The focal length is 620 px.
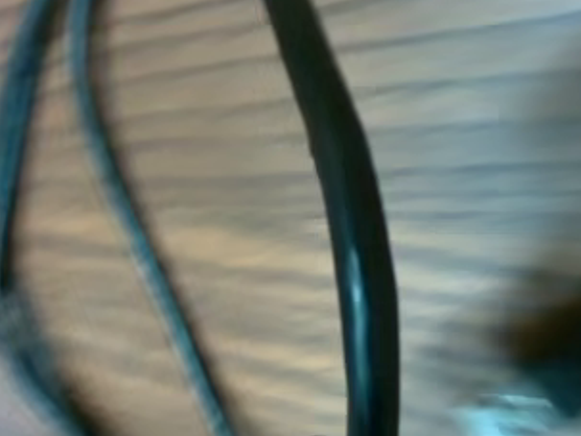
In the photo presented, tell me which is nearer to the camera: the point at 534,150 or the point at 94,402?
the point at 534,150

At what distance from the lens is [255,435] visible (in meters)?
0.159

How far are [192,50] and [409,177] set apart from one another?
59 millimetres

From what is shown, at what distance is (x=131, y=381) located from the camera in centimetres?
17.7

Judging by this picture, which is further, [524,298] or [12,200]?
[12,200]

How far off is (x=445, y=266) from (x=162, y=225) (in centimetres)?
7.4

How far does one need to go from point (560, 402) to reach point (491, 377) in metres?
0.014

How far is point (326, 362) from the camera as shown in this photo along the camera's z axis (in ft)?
0.472

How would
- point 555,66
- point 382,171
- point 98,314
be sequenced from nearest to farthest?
1. point 555,66
2. point 382,171
3. point 98,314

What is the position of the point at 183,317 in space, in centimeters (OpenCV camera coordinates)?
(-2.7, 2.6, 16.3)

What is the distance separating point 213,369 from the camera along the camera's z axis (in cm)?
16.2

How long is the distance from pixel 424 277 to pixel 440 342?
1.5cm

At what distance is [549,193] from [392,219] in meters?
0.033

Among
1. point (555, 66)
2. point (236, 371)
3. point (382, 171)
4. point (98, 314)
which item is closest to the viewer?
point (555, 66)

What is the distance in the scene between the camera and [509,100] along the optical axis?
0.114 metres

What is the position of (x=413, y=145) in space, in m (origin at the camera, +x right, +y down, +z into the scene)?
(0.025, -0.015, 0.125)

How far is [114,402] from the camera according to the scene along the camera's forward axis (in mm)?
182

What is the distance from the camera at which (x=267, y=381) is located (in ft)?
0.505

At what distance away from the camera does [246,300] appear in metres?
0.153

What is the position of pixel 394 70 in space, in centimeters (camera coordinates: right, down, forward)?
(2.1, -3.0, 12.4)

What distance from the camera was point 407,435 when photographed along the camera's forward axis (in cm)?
13.7

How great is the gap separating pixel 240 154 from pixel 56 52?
6.0cm

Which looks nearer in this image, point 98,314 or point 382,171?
point 382,171
